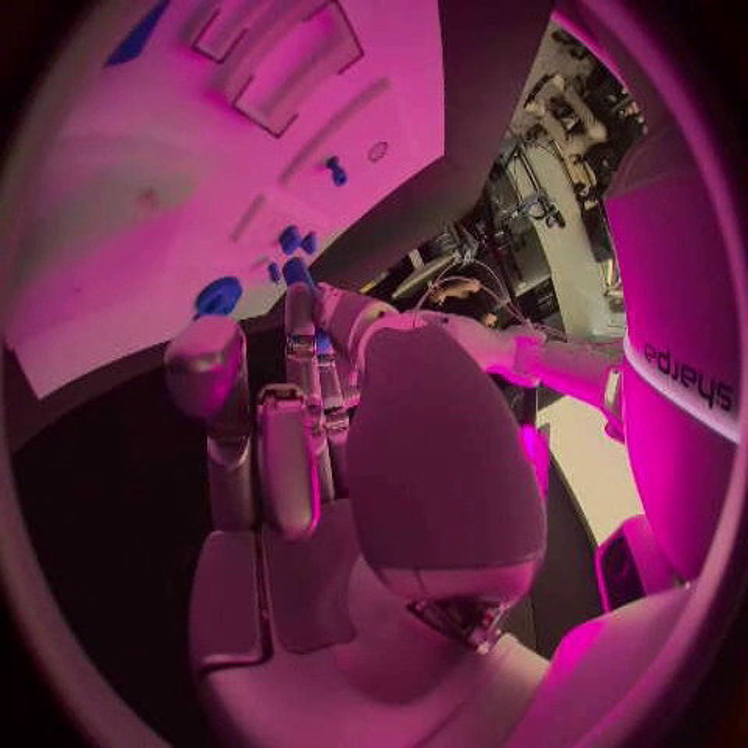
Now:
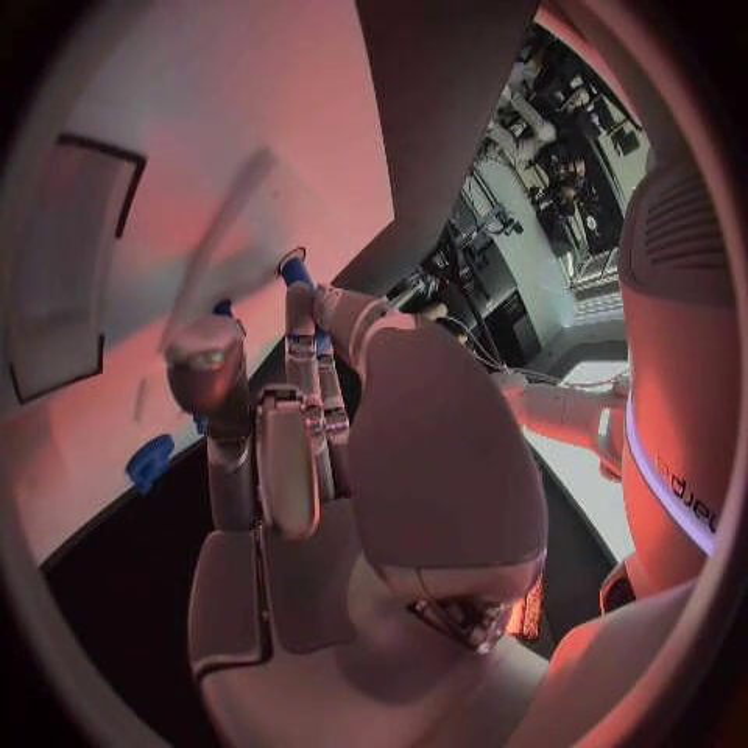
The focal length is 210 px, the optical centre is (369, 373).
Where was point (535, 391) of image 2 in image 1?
[551, 347]
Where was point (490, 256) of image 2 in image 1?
[528, 240]
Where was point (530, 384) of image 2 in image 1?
[548, 339]
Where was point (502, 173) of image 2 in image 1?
[550, 163]
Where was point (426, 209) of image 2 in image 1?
[468, 160]
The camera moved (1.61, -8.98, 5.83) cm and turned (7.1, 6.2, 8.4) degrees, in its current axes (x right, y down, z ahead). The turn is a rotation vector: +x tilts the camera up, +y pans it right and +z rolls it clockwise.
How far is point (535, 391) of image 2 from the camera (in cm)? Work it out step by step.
Match in image 1: (551, 347)
Lens distortion: too large to triangulate
Estimated depth ≈ 36.1 cm
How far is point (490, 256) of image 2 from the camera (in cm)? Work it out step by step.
Match in image 1: (528, 240)
Lens distortion: too large to triangulate
Estimated depth ≈ 124.0 cm
